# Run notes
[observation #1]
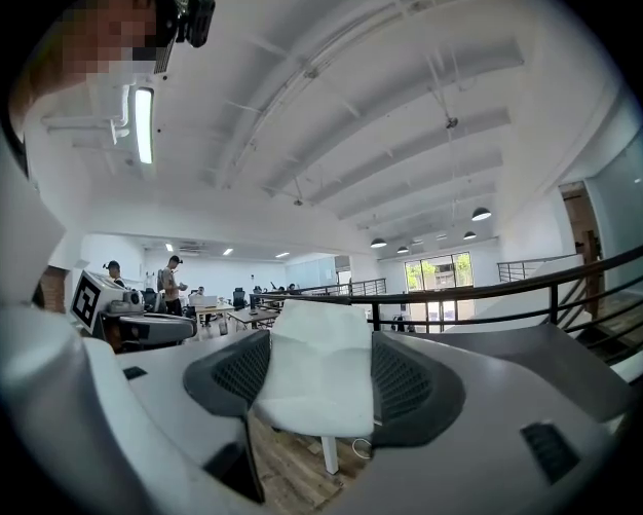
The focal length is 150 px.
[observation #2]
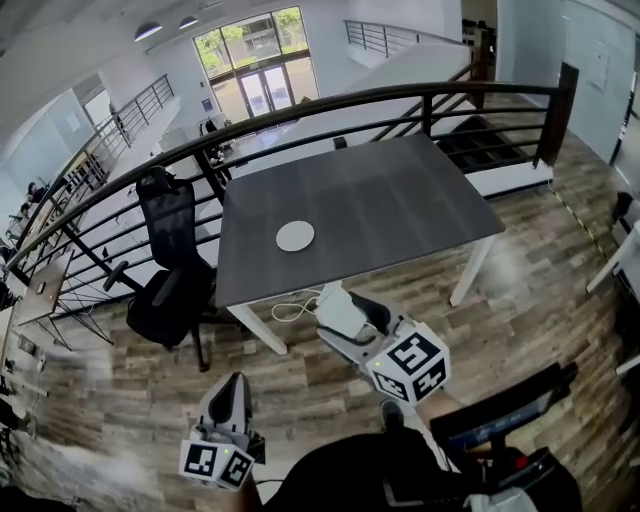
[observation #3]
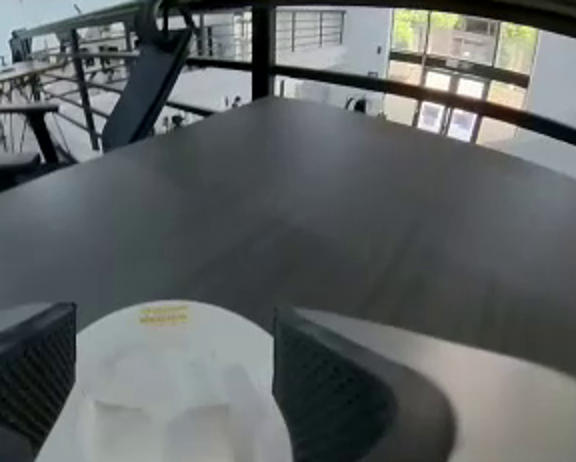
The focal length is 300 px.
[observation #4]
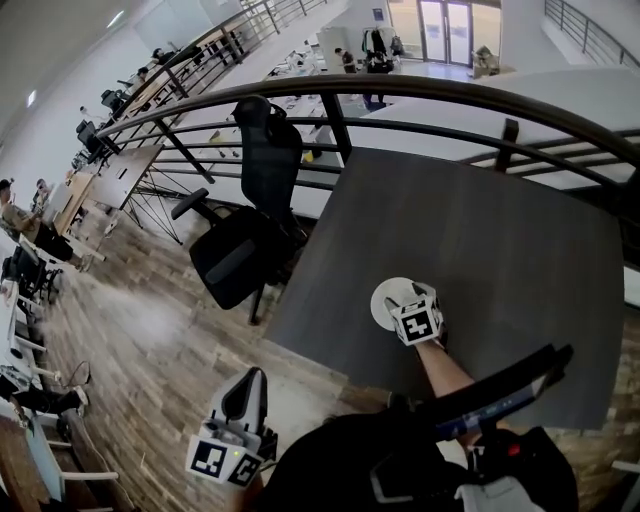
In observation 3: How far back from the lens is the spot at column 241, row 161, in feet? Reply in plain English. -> Estimated at 1.2 ft.
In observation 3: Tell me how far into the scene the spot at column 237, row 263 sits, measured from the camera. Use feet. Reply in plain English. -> I'd say 0.8 ft.
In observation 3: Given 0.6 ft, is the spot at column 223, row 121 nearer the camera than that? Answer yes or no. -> no
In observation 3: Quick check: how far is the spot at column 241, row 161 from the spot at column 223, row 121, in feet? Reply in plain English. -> Straight line: 0.5 ft.
